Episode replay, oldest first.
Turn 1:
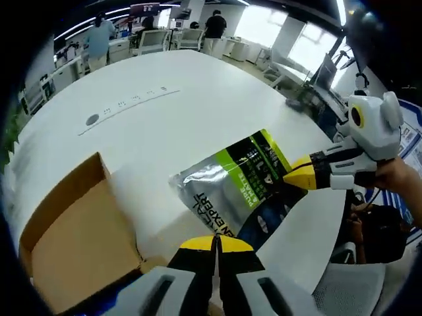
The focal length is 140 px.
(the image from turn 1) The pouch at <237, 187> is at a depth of 0.148 meters.
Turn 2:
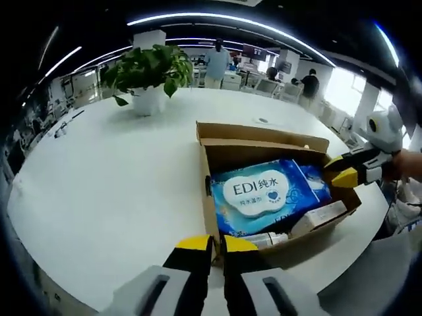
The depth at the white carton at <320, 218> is 0.160 meters.
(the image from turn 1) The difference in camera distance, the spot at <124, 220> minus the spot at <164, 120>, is -0.107 meters.
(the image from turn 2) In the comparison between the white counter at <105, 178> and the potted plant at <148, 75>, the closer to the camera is the white counter.
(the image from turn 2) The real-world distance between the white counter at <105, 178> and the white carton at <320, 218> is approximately 0.419 meters.
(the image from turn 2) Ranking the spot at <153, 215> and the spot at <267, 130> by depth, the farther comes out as the spot at <267, 130>.
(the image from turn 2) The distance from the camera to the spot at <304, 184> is 0.205 meters.
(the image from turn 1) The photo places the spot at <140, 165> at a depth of 0.199 meters.
